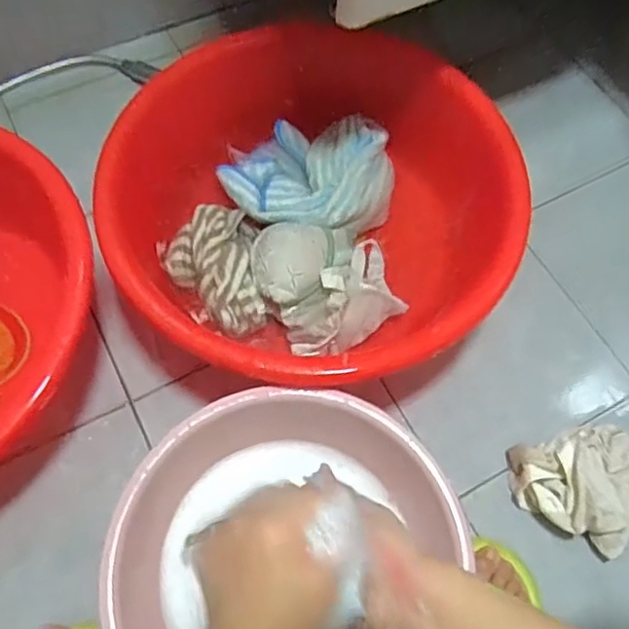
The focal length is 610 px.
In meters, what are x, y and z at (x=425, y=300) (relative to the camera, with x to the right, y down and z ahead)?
(0.143, -0.018, 0.776)

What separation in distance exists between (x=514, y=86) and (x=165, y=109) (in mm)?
585

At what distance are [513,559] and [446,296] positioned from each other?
316mm

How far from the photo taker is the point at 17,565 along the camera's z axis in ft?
2.27

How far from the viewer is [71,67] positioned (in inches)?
38.13

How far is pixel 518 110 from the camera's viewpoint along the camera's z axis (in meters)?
1.01

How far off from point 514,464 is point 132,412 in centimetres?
47.9

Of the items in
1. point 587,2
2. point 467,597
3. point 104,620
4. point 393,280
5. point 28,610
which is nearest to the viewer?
point 467,597

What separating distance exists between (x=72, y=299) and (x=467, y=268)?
46.3 centimetres

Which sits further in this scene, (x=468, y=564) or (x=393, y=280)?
(x=393, y=280)

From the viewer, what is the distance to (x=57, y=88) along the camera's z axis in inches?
38.15

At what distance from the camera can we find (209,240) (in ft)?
2.57

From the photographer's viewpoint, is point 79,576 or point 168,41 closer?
point 79,576

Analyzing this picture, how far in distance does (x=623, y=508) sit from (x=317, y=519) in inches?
19.73

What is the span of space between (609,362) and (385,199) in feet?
1.26

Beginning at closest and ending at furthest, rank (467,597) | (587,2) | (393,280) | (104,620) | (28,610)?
(467,597) → (104,620) → (28,610) → (393,280) → (587,2)

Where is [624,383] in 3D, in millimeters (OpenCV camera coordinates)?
(425, 94, 831)

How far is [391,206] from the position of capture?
86.4 centimetres

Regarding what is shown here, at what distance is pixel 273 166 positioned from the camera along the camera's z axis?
85.6 centimetres

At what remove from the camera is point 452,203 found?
802 mm

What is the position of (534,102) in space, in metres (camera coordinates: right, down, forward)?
(0.366, -0.353, 1.010)

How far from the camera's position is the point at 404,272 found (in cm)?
82.0

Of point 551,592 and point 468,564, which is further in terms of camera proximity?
point 551,592
